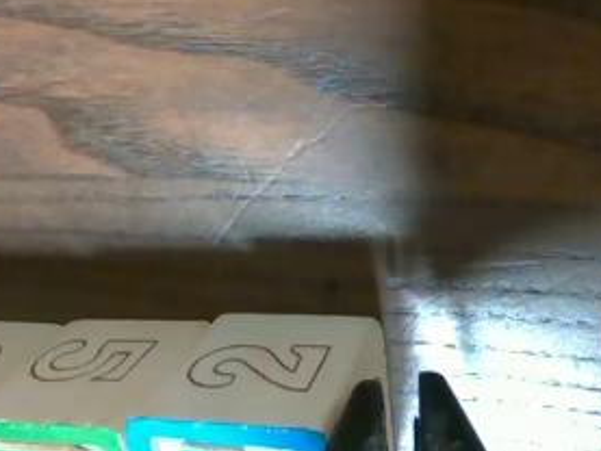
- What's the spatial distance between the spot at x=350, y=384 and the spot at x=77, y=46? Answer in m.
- 0.069m
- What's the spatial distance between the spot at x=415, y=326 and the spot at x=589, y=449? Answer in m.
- 0.035m
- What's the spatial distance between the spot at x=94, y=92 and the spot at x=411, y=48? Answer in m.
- 0.053m
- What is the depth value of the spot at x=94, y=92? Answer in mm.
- 119mm
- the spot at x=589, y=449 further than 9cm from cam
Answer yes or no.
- yes
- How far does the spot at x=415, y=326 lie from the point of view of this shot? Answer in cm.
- 11.5cm
